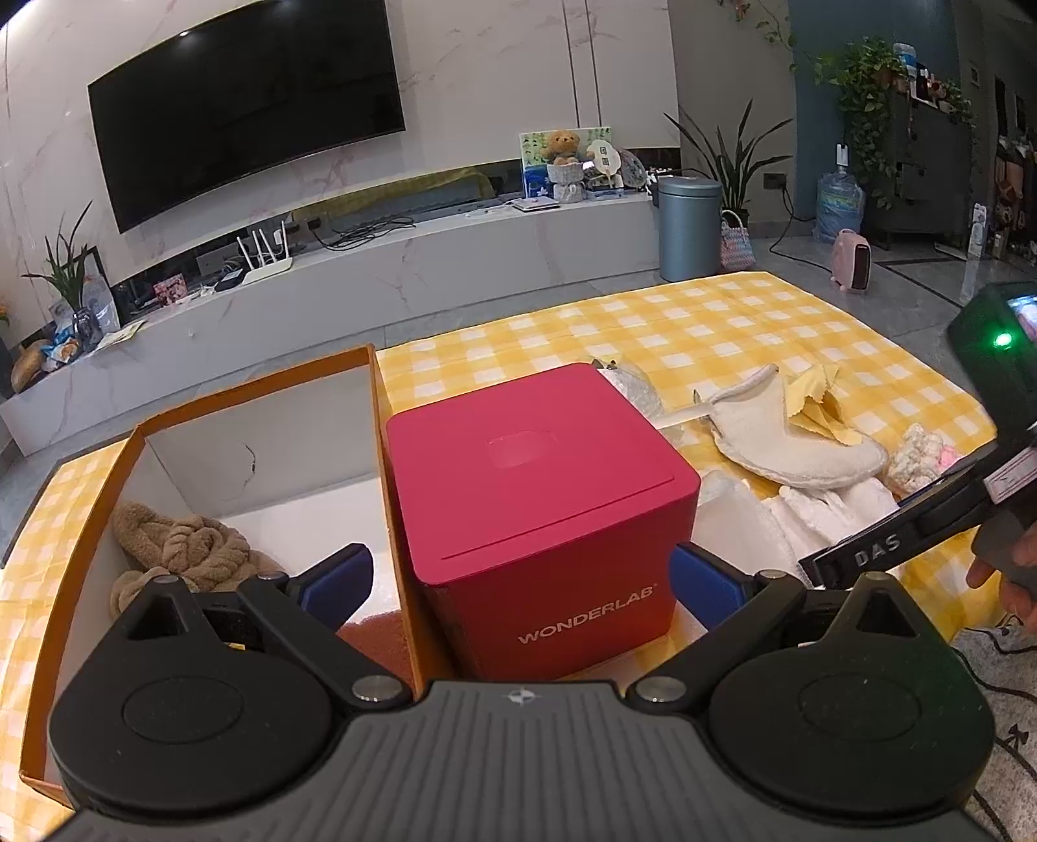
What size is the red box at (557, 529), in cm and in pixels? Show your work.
Real size: about 15.9 cm
Edges: (515, 379), (596, 665)
Size in the image = sqrt((596 - 515)^2 + (665 - 379)^2) = 297 px
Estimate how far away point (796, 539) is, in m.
0.276
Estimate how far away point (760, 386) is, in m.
0.380
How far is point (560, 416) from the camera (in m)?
0.232
